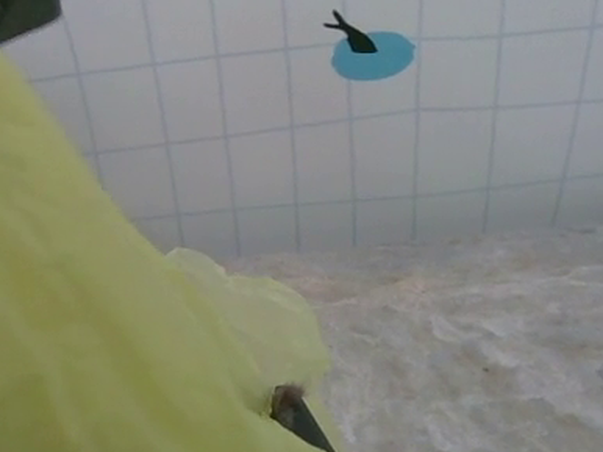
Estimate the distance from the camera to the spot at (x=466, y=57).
About 639 millimetres from the camera.

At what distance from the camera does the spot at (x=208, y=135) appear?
That's 644 millimetres.

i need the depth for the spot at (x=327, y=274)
Close to 631 millimetres.

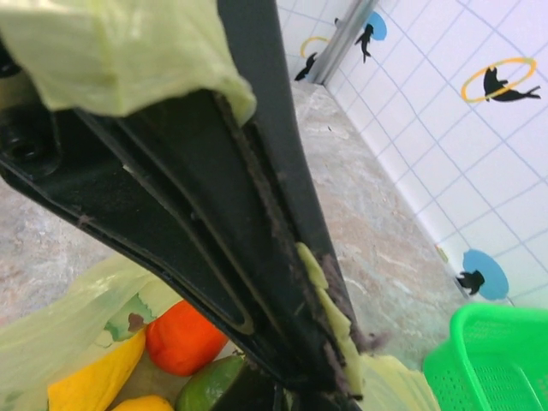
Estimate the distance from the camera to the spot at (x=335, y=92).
About 827 millimetres from the camera.

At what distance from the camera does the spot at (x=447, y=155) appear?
That's 601 millimetres.

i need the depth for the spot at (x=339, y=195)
Close to 573 millimetres.

